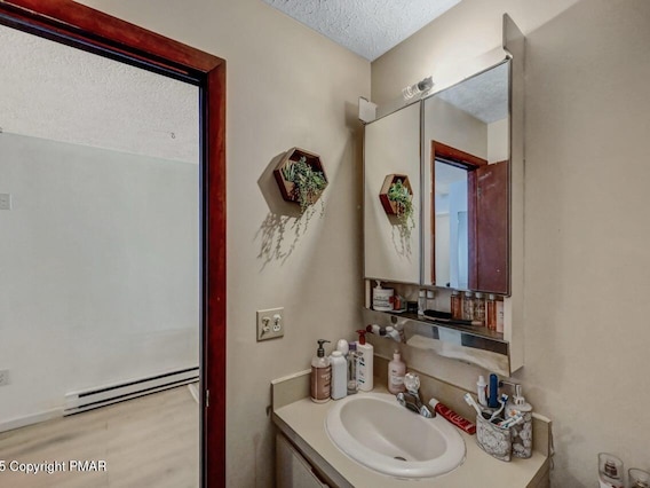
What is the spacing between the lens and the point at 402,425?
1038 millimetres

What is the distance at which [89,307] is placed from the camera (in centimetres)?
233

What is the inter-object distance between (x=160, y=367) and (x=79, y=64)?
7.54 feet

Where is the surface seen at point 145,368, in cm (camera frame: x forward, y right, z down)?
(249, -156, 108)

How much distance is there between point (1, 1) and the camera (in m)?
0.64

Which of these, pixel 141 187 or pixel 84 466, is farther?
pixel 141 187

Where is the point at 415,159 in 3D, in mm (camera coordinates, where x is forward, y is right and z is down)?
(1109, 362, -333)

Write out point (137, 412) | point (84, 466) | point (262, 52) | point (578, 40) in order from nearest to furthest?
1. point (578, 40)
2. point (262, 52)
3. point (84, 466)
4. point (137, 412)

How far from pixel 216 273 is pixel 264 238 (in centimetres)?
21

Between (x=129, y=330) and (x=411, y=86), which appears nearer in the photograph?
(x=411, y=86)

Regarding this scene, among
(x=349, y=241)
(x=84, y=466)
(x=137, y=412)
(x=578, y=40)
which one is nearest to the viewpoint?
(x=578, y=40)

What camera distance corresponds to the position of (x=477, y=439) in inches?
33.3

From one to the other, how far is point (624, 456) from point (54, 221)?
3.28m

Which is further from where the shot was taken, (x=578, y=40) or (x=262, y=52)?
(x=262, y=52)

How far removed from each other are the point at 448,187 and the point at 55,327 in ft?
9.54

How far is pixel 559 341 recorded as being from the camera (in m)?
0.79

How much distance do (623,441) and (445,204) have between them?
2.55 ft

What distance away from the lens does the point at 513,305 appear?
82 centimetres

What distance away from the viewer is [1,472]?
164 cm

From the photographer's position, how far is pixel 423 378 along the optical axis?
3.62 ft

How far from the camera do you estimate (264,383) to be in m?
1.05

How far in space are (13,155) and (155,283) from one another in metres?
1.33

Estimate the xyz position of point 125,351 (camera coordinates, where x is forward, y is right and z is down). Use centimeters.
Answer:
(244, -170, 92)
